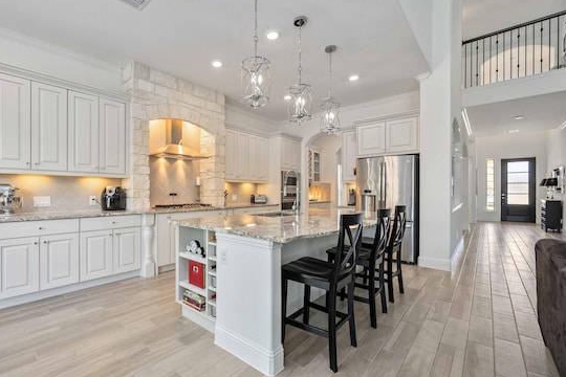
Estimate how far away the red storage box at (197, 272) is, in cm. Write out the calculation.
Opposite edges: (196, 261), (196, 287)
Physical span: about 23.5 cm
Span in pixels = 287 - 261 = 26 px
Focal length: about 280 px
Distance from the camera = focal length * physical span / span in pixels = 280 * 23.5 / 26 = 253.1 cm
